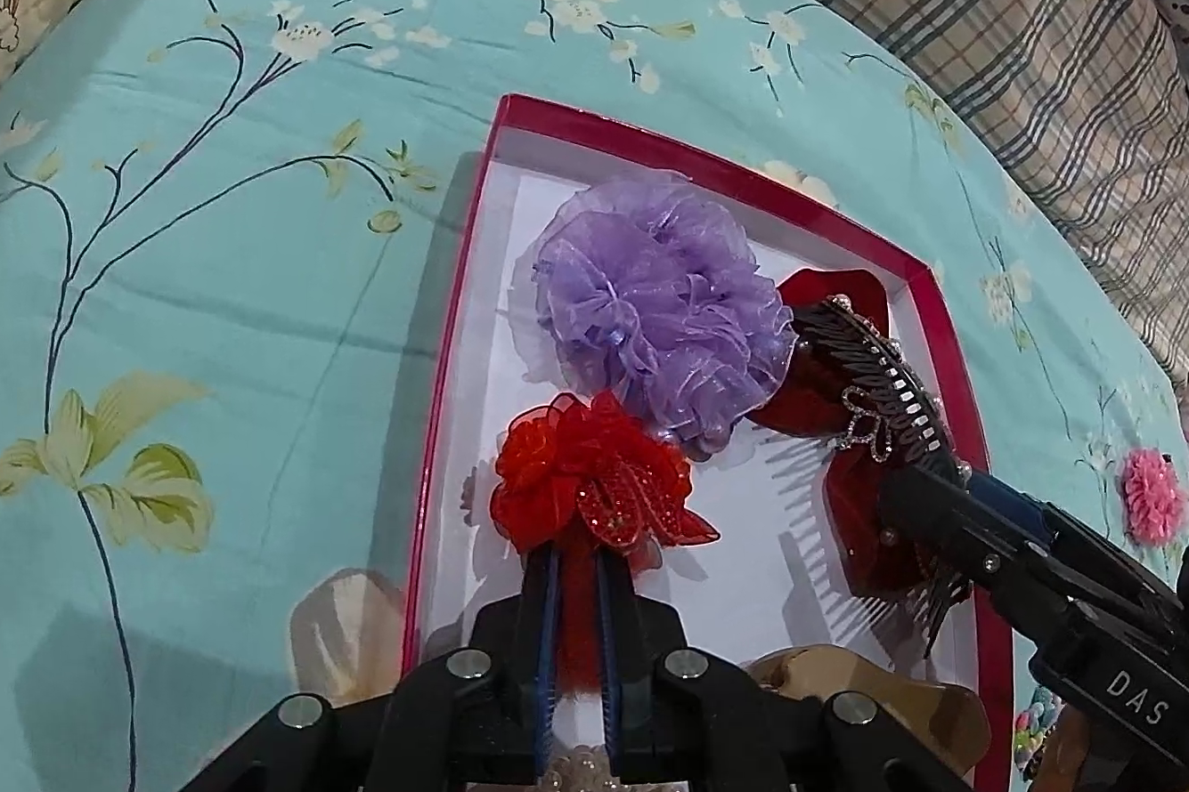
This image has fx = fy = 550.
- What would you say the width of the purple scrunchie is?
(A) 8.2 cm (B) 11.7 cm (C) 5.8 cm (D) 16.6 cm
- A
- How far does the camera sit from the purple scrunchie?
(A) 30.1 cm (B) 7.0 cm (C) 3.4 cm (D) 14.6 cm
- D
